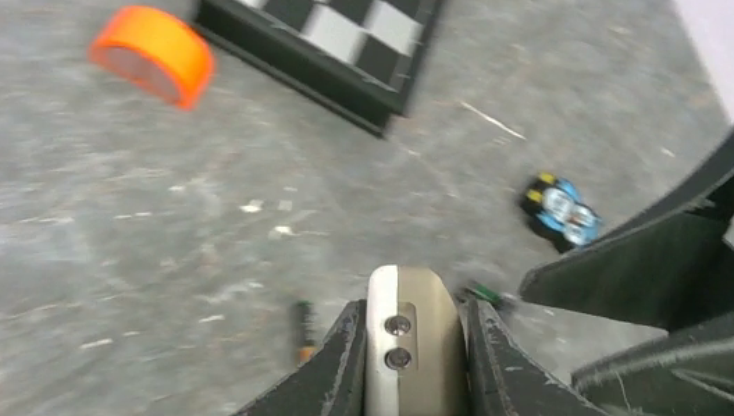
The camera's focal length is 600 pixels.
<question>What's the length of the vector from the pale grey remote located at (412, 391) to the spot at (598, 92) (millimeters)?</question>
<answer>560 millimetres</answer>
<question>What depth would a depth sensor at the camera report for the spot at (692, 59) (millimeters)?</question>
<answer>700 millimetres</answer>
<question>Guess how far the pale grey remote located at (412, 391) is from the lens. [millimeters]</question>
<answer>110 millimetres</answer>
